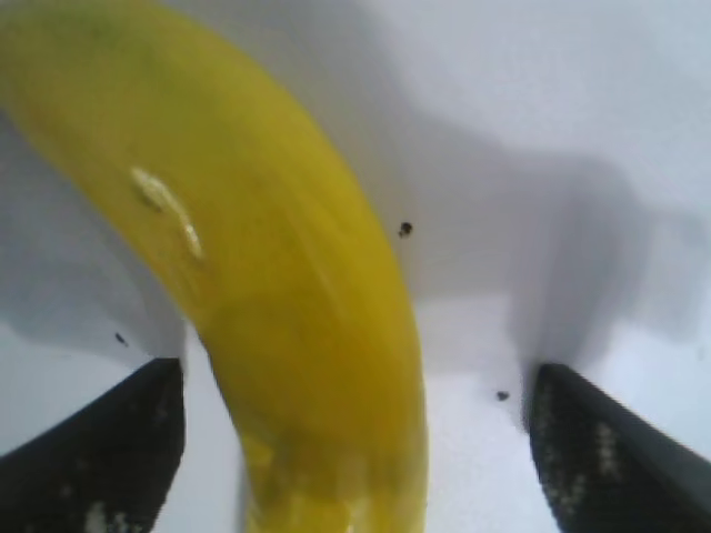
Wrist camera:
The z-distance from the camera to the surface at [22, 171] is 0.123 m.
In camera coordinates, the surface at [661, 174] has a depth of 0.109 m.
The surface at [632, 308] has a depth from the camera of 0.118 m.
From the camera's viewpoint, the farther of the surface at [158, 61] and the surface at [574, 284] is the surface at [574, 284].
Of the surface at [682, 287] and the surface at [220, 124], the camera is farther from the surface at [682, 287].
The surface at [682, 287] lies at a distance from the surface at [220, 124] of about 0.094 m.
